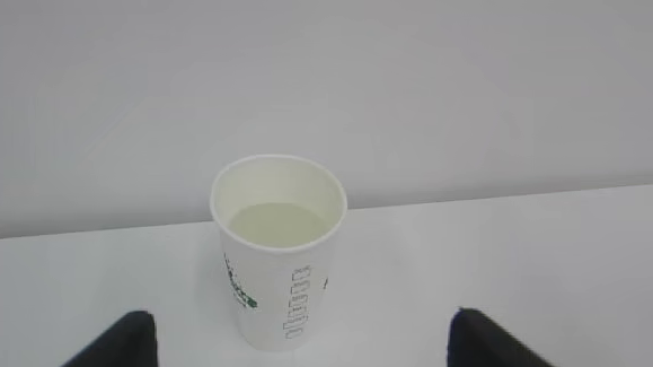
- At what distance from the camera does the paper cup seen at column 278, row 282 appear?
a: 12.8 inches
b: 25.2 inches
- a
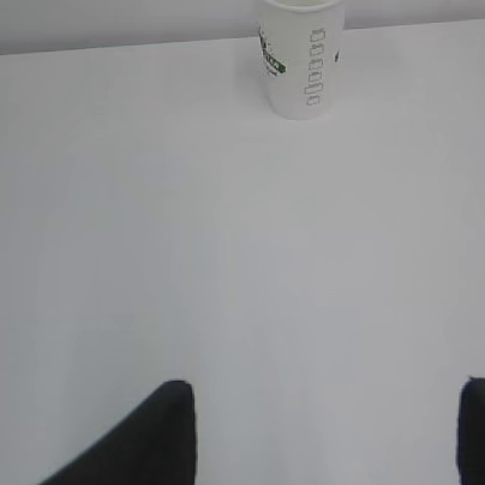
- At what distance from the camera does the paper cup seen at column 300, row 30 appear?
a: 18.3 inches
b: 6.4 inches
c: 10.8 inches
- a
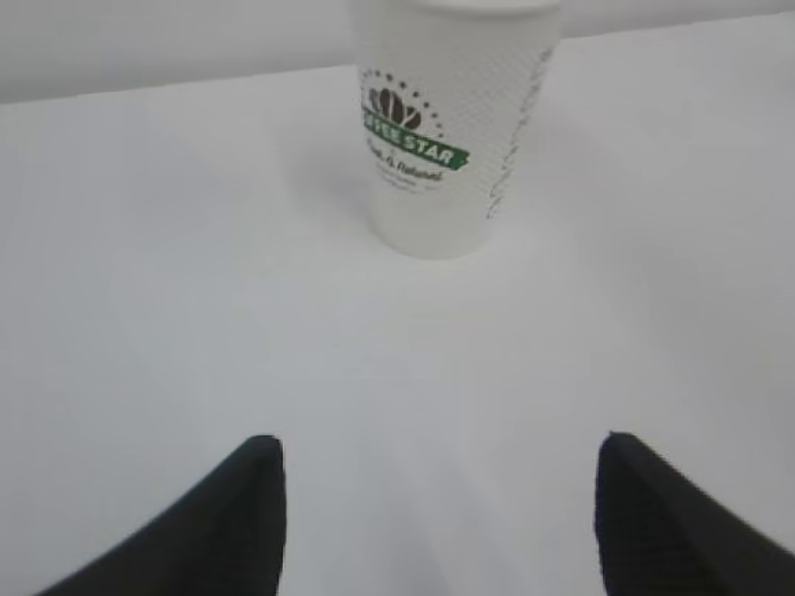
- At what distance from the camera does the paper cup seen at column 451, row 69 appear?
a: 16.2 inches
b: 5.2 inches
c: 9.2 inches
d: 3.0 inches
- c
